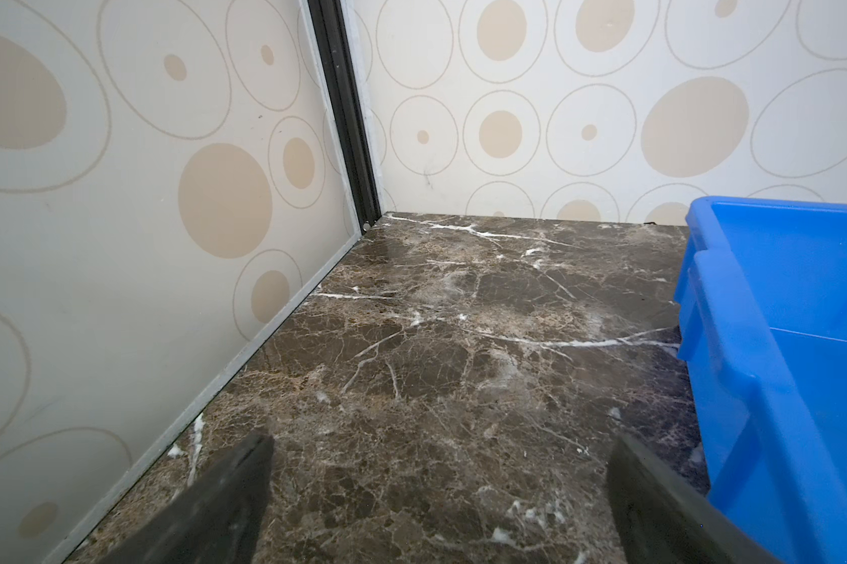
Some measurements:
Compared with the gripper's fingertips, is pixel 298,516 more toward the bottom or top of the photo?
Bottom.
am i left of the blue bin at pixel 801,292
Yes.
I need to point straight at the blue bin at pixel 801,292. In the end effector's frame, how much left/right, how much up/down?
0.262 m to the right, 0.039 m down.
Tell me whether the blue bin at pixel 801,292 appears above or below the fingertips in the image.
Above.
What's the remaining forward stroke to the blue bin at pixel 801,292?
0.144 m.
